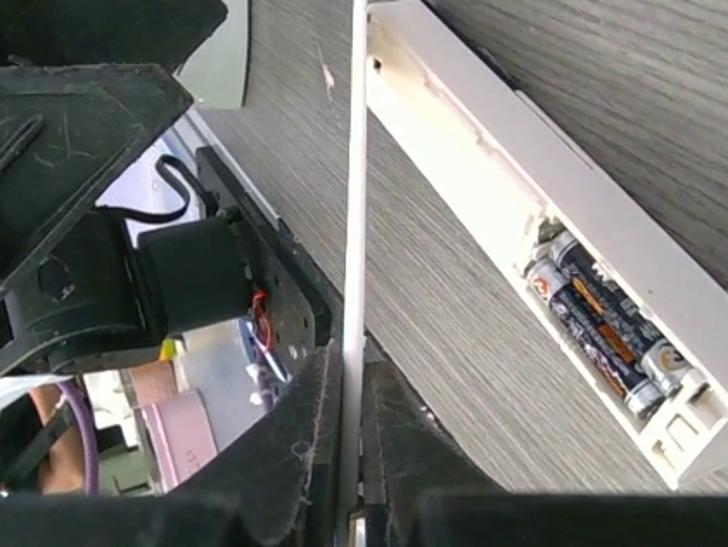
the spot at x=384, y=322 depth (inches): 12
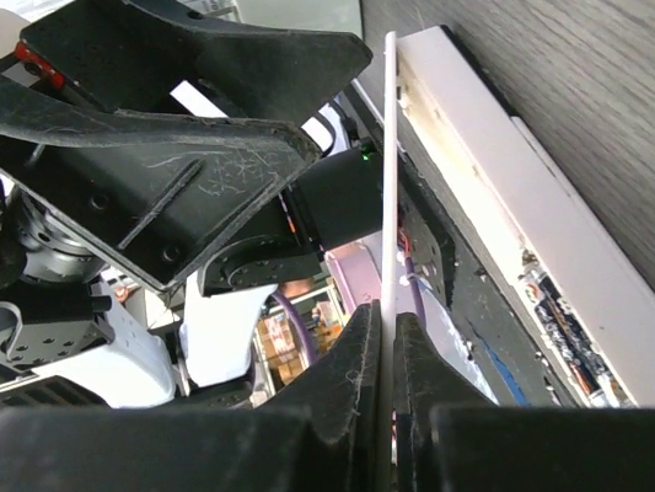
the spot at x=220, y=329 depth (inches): 17
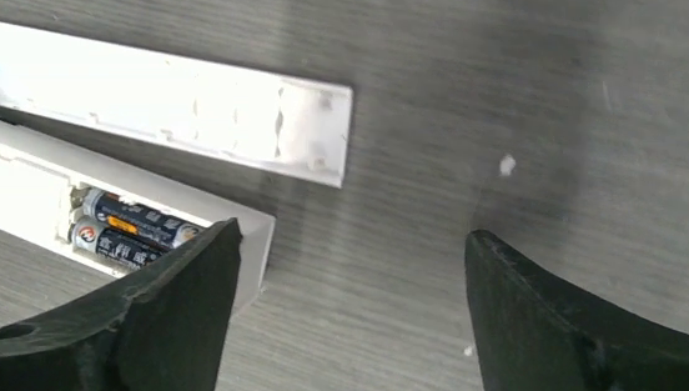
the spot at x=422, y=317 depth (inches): 7
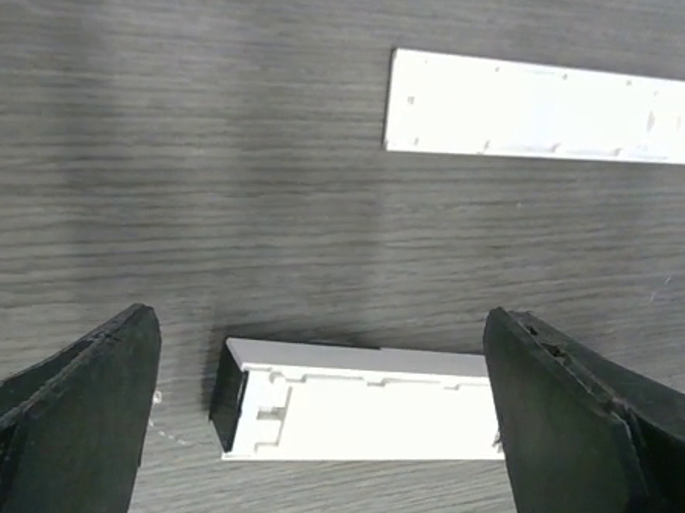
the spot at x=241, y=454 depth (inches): 7
